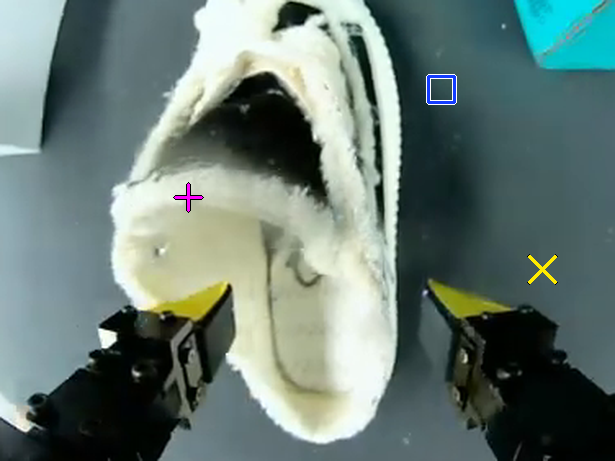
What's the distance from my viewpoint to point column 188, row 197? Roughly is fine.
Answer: Approx. 81 mm
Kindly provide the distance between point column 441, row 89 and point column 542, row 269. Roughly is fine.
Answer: Approx. 122 mm
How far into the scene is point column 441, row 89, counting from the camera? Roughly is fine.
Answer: Approx. 170 mm
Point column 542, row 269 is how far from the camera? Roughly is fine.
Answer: Approx. 169 mm
